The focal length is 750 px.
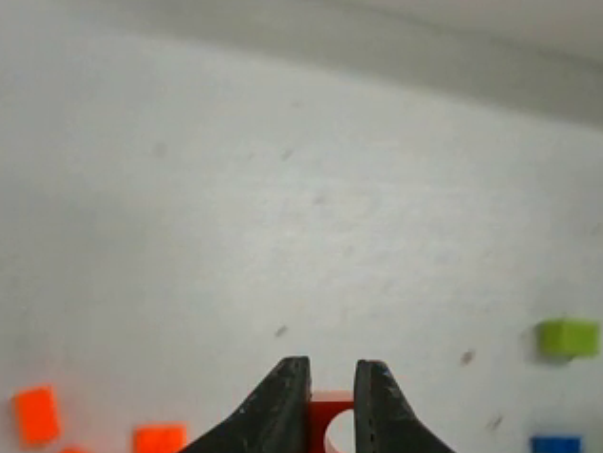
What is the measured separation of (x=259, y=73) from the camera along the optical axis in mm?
273

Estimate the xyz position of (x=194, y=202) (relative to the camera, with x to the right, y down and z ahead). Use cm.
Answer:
(-3.5, -0.7, 25.8)

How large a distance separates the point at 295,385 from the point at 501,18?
199 mm

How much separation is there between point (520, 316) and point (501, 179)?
54 mm

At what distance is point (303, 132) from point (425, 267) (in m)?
0.066

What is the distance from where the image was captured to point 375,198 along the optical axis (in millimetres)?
273

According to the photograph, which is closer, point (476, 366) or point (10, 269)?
point (10, 269)

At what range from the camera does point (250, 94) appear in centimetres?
27.1

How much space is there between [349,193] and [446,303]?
54mm

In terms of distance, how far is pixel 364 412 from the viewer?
110 millimetres

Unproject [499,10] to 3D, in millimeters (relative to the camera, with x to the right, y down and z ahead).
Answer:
(72, -78, 272)

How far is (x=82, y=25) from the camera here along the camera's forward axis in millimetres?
262

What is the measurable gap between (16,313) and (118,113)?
73 millimetres

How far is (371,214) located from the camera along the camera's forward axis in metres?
0.272

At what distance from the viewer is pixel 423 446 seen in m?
0.093

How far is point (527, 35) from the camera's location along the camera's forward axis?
289 mm

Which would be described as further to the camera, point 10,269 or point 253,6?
point 253,6

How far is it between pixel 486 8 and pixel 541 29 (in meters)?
0.027

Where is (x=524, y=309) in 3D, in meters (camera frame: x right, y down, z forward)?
(0.086, 0.032, 0.278)

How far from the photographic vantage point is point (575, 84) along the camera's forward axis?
11.96 inches

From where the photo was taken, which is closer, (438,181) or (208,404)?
(208,404)
